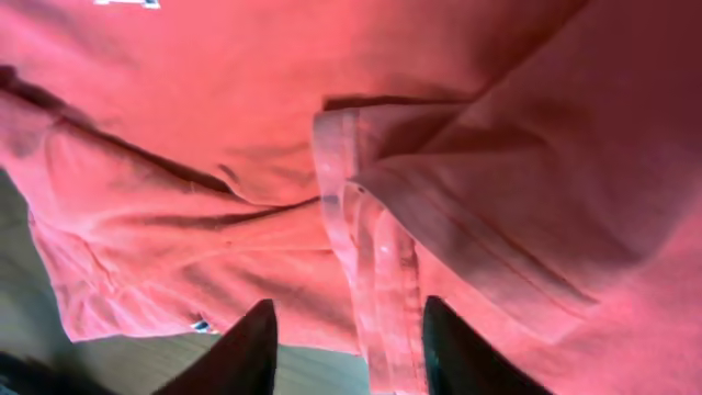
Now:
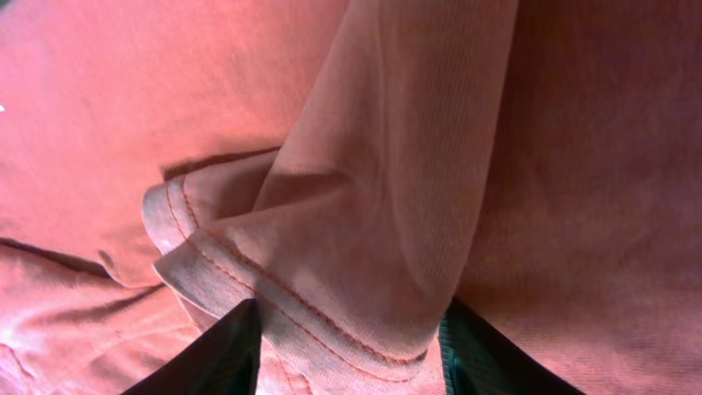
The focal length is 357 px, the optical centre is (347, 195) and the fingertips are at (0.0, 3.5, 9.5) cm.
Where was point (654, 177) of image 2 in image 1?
out of view
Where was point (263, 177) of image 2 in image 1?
[442, 125]
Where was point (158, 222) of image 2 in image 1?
[325, 146]
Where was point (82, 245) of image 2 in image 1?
[200, 156]
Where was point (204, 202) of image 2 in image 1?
[372, 137]
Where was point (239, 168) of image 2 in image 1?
[417, 112]
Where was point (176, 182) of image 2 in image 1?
[349, 113]
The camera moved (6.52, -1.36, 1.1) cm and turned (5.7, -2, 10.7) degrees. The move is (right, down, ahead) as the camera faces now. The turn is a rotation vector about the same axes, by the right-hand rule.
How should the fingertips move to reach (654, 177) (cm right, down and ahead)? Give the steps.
Match in image 1: out of view, so can't triangulate
Depth by eye ≈ 8.1 cm
Right of the camera = (x − centre x) × depth / focal length = (654 − 347) × 8.1 / 357 = 7.0 cm
Down from the camera = (y − centre y) × depth / focal length = (177 − 195) × 8.1 / 357 = -0.4 cm
Offset = (right, down, depth) − fingertips = (7.0, -0.4, 8.1) − (0.0, 3.5, 9.5) = (7.0, -3.9, -1.4) cm
If I closed now, would that point be between the fingertips? no
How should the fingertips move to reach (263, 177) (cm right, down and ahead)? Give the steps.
Match in image 1: (442, 125)
Lens distortion: small
Corrected for the turn = (442, 125) rotated by (-5.7, 2, -10.7) degrees = (442, 143)
Disparity in x = 442 − 263 = 179 px
Pixels from centre = 442 − 347 = 95 px
Depth = (focal length × move right − pixels from centre × move ahead) / disparity = (357 × 6.52 − 95 × 1.1) / 179 = (2327.64 − 104.5) / 179 = 2223.14 / 179 = 12.4 cm
Right of the camera = (x − centre x) × depth / focal length = (263 − 347) × 12.4 / 357 = -2.9 cm
Down from the camera = (y − centre y) × depth / focal length = (177 − 195) × 12.4 / 357 = -0.6 cm
Offset = (right, down, depth) − fingertips = (-2.9, -0.6, 12.4) − (0.0, 3.5, 9.5) = (-2.9, -4.1, 2.9) cm
If I closed now, would that point be between the fingertips? no
